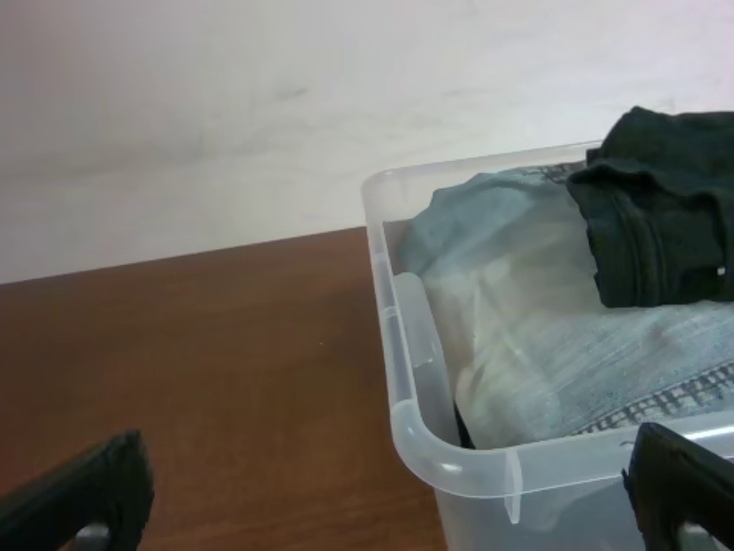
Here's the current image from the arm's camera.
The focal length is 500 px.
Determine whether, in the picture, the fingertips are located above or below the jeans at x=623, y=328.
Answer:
In the picture, the fingertips are below the jeans at x=623, y=328.
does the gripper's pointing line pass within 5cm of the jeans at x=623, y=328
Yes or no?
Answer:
No.
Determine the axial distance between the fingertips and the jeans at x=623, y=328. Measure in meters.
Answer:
That'd be 0.11m.
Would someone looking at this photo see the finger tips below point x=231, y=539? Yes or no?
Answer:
No.
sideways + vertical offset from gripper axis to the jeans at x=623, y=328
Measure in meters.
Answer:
Move the gripper 0.10m to the right and 0.04m down.
